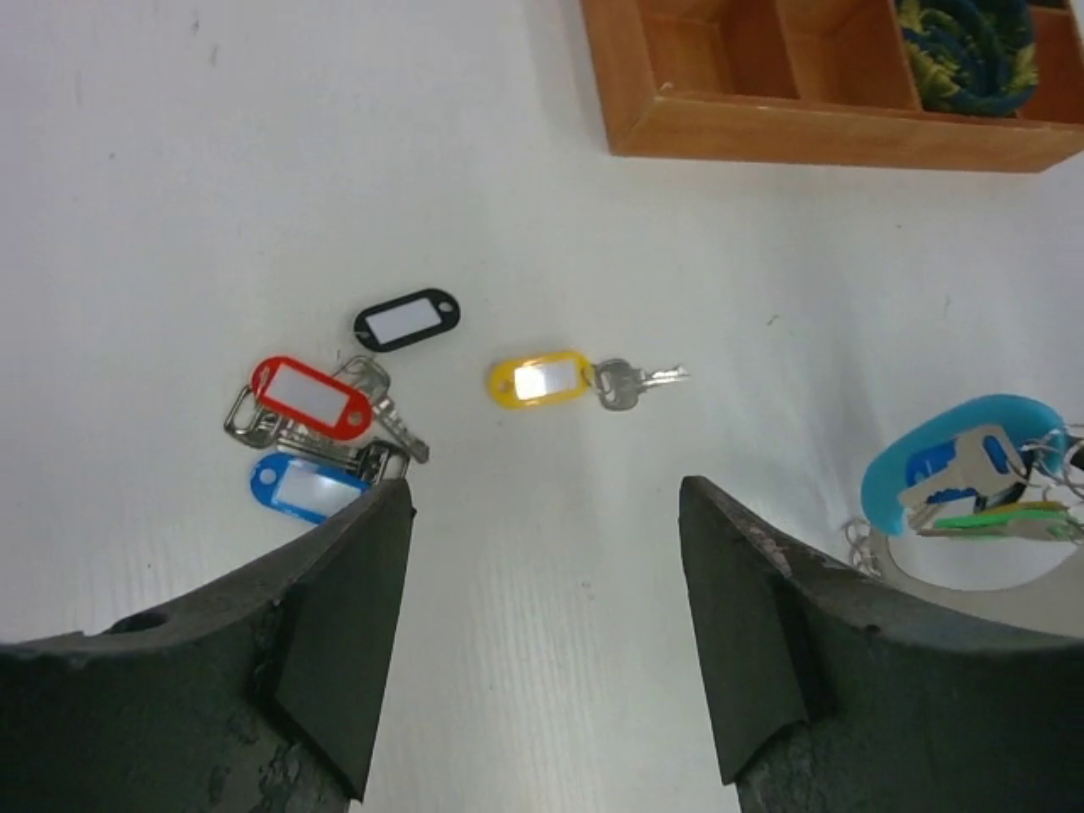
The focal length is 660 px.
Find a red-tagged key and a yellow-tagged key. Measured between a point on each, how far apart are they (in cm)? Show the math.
Red-tagged key: at (295, 390), depth ≈ 26.3 cm
Yellow-tagged key: at (554, 376), depth ≈ 30.2 cm
Offset in the image plane ≈ 10.4 cm
Depth offset = 30.2 - 26.3 = 3.9 cm
Straight-line distance = √(offset in the image plane² + depth offset²) = √(10.4² + 3.9²) = 11.1 cm
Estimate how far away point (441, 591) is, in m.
0.270
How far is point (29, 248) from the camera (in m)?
0.243
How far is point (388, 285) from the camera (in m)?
0.288
